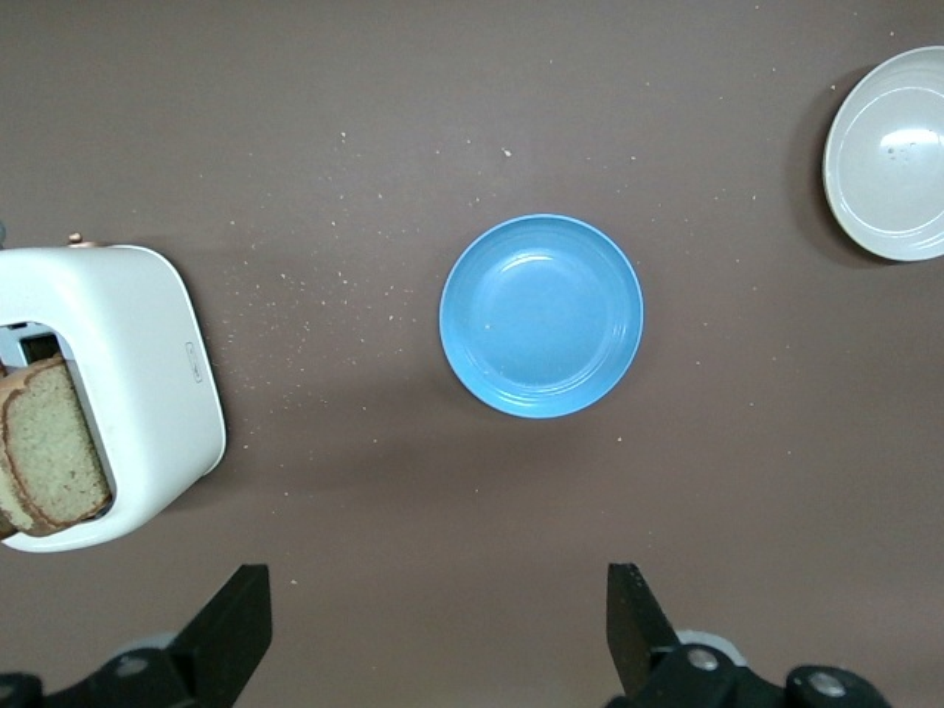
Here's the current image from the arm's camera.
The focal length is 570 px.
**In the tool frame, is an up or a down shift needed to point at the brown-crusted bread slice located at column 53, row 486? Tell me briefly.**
Shift down.

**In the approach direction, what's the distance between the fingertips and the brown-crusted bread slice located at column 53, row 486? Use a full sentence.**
The axial distance from the jaws to the brown-crusted bread slice located at column 53, row 486 is 199 mm.

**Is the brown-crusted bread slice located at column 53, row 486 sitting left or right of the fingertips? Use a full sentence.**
In this image, the brown-crusted bread slice located at column 53, row 486 sits on the gripper's left.

